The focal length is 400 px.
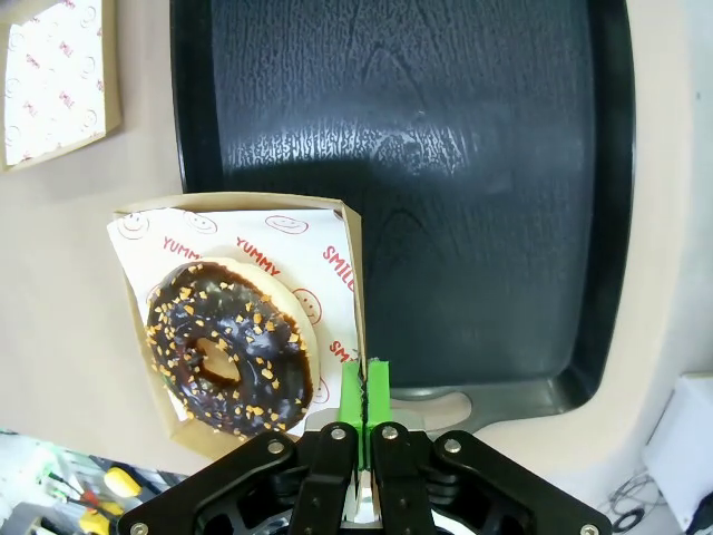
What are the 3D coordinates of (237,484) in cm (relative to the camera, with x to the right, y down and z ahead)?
(-2.8, 4.9, 8.4)

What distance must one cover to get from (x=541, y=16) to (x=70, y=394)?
54.6 centimetres

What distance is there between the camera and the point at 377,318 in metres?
0.284

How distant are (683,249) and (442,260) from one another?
0.213 m

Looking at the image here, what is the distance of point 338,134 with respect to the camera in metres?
0.240

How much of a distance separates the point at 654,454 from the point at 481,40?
2005 mm

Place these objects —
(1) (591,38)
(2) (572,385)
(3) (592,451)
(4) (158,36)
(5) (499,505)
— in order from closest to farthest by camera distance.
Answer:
(5) (499,505) → (1) (591,38) → (4) (158,36) → (2) (572,385) → (3) (592,451)

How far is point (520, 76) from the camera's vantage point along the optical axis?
0.220 meters

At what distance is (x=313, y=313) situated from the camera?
0.541ft

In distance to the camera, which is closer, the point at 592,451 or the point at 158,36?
the point at 158,36

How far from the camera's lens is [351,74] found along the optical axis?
0.745ft

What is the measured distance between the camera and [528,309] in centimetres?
27.5

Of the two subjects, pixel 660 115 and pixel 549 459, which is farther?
pixel 549 459

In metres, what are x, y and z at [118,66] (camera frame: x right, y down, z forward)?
(-0.177, -0.155, 0.233)

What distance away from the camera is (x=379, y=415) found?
115 millimetres

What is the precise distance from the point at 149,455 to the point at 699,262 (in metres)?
0.571

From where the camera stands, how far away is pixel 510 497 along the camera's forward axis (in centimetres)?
7.6

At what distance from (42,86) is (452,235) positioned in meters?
0.353

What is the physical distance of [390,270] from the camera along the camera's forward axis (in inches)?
10.64

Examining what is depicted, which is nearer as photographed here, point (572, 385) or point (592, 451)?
point (572, 385)

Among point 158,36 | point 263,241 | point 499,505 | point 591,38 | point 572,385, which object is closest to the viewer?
point 499,505

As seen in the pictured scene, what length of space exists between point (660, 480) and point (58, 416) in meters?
2.124

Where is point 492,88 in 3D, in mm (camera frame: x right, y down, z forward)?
(85, -117, 225)
